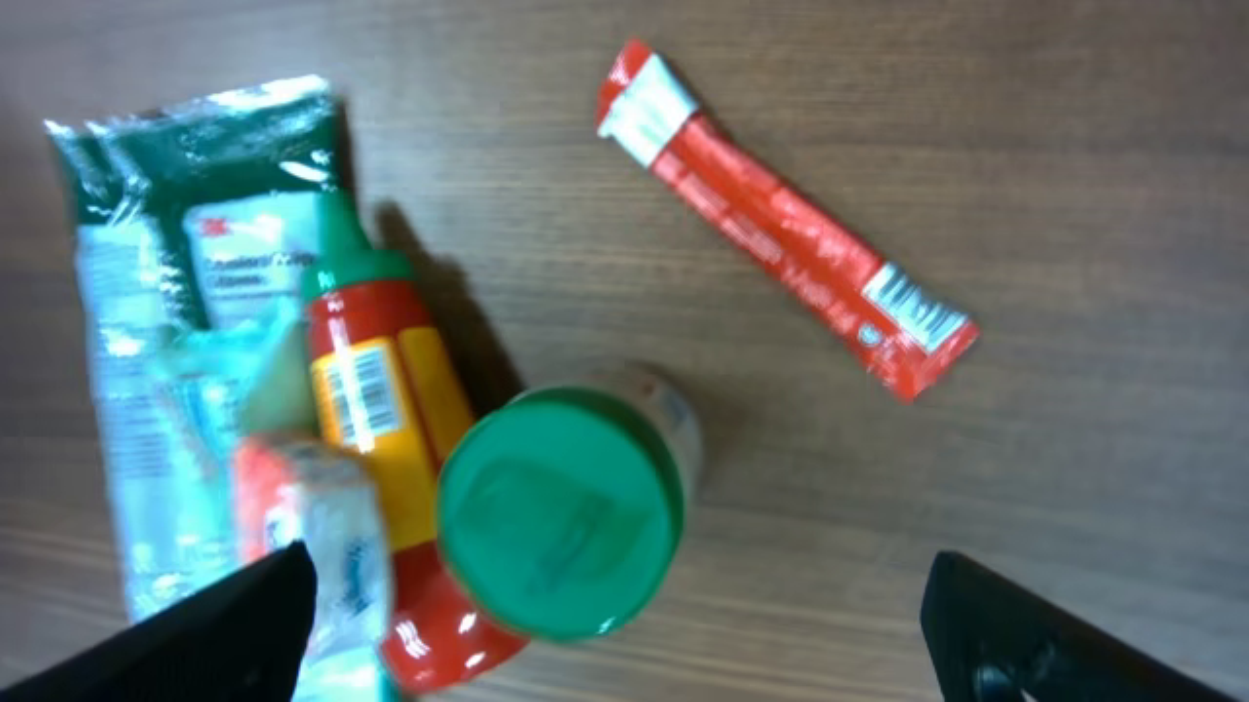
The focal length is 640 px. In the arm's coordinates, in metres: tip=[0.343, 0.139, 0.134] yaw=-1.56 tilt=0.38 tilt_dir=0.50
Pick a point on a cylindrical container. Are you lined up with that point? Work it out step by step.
Cylindrical container: at (570, 474)
Going straight down, the gripper lands at: (670, 455)
Gap right in the picture: about -0.024 m
Gap up in the picture: about -0.005 m
Picture right, in the arm's axes = (cos(yaw), sin(yaw)) = (cos(-1.56), sin(-1.56)) = (0.011, -1.000)
Picture up, in the arm's axes = (-sin(yaw), cos(yaw)) = (1.000, 0.011)
Move = gap right * picture right + gap up * picture up = -0.024 * (0.011, -1.000) + (-0.005) * (1.000, 0.011) = (-0.005, 0.024) m
Target = tip + move = (0.343, 0.139) + (-0.005, 0.024) = (0.338, 0.163) m
Length of the move = sqrt((-0.005)^2 + 0.024^2) = 0.025 m
Lined up (within 0.02 m)? 0.025 >= 0.02, so no
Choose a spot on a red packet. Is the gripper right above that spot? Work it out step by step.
Red packet: at (904, 330)
Going straight down, the gripper lands at: (670, 455)
Gap right in the picture: about 0.071 m
Gap up in the picture: about 0.029 m
Picture right, in the arm's axes = (cos(yaw), sin(yaw)) = (cos(-1.56), sin(-1.56)) = (0.011, -1.000)
Picture up, in the arm's axes = (-sin(yaw), cos(yaw)) = (1.000, 0.011)
Move = gap right * picture right + gap up * picture up = 0.071 * (0.011, -1.000) + 0.029 * (1.000, 0.011) = (0.030, -0.071) m
Target = tip + move = (0.343, 0.139) + (0.030, -0.071) = (0.373, 0.068) m
Length of the move = sqrt(0.030^2 + (-0.071)^2) = 0.077 m
Lined up (within 0.02 m)? 0.077 >= 0.02, so no
